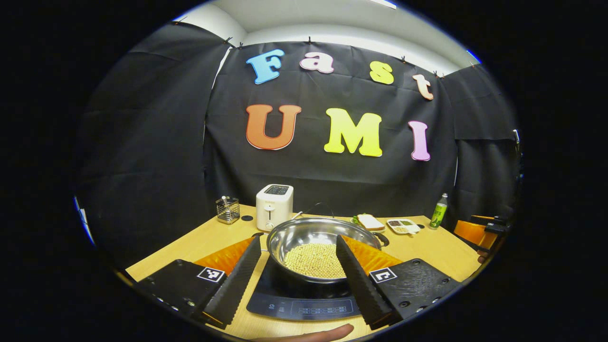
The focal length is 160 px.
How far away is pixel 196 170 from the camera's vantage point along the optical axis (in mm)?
720

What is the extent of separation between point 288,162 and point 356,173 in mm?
381

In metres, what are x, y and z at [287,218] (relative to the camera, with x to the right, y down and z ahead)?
(-0.056, 0.192, 0.538)

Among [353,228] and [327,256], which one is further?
[353,228]

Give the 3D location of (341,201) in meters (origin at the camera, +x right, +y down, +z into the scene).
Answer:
(0.223, 0.179, 0.823)

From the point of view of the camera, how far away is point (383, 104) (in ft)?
2.508

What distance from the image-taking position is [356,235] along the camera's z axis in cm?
37.2

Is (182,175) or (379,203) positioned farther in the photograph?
(379,203)

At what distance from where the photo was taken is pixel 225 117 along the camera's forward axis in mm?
770

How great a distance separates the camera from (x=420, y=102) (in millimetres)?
700

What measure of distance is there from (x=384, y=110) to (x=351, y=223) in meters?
0.798

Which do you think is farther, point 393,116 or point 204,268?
point 393,116

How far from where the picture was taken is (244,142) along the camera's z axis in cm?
79.0

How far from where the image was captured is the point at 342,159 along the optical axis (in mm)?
809

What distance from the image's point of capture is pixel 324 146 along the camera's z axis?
807 mm

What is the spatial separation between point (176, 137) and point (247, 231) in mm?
659

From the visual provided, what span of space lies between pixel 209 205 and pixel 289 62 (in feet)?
3.863

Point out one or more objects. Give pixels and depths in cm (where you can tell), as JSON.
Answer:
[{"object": "induction cooktop", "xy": [304, 297]}, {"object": "toaster", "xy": [273, 205], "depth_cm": 49.6}, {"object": "black cooktop", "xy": [285, 297]}, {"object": "steel pot", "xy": [313, 235], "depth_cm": 40.7}]
